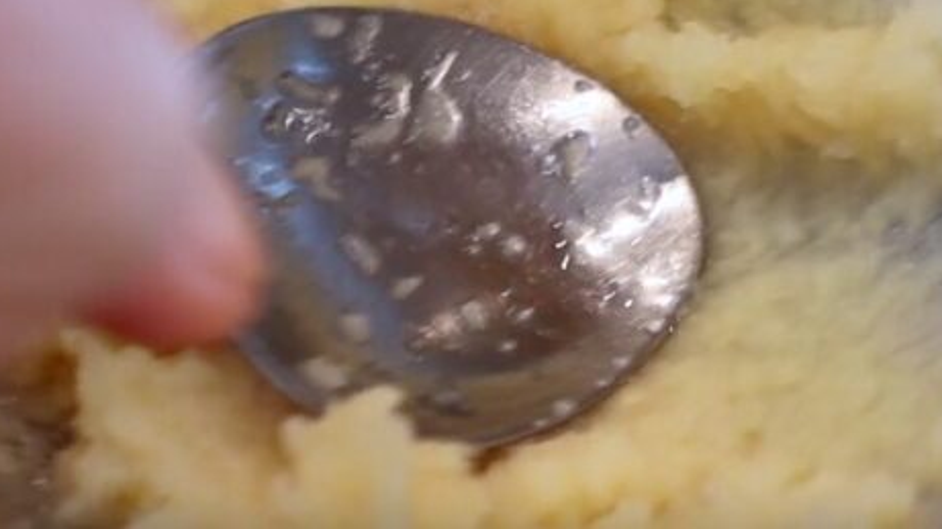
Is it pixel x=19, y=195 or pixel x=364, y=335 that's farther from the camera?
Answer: Ranking pixel x=19, y=195 and pixel x=364, y=335 by depth, the farther comes out as pixel x=364, y=335.
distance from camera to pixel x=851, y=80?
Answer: From the viewpoint of this photo, pixel x=851, y=80 is 10.9 inches away.
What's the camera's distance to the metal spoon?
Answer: The range from the camera to the metal spoon is 10.7 inches.
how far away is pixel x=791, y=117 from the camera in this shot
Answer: The depth of pixel x=791, y=117 is 11.0 inches.
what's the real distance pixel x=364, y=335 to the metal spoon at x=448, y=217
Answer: The vector from pixel x=364, y=335 to the metal spoon at x=448, y=217 has a length of 0.5 inches.
